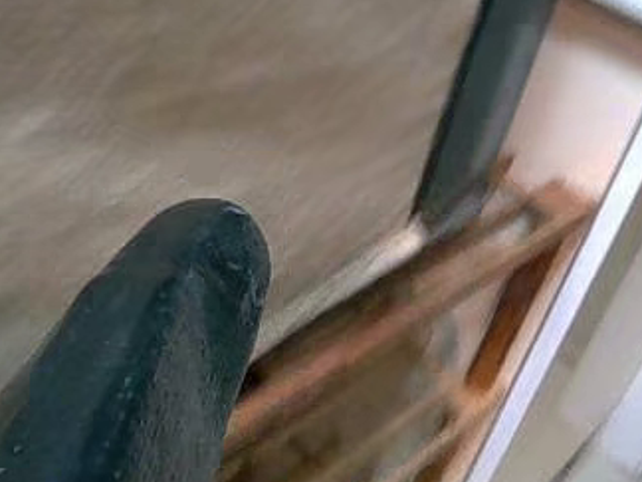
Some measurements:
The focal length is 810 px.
The camera depth at the spot at 167,137 is 214 millimetres.
The z-distance from the camera to the spot at 361,361 is 376 millimetres.
Seen from the camera, the spot at 44,363 lies at a depth of 68 millimetres.
In camera coordinates, the spot at 430,48 has a depth of 300 millimetres.
Looking at the spot at 329,296 and the spot at 266,68, the one further back is the spot at 329,296.
From the viewpoint of this photo, the spot at 284,121 is 249 millimetres away.
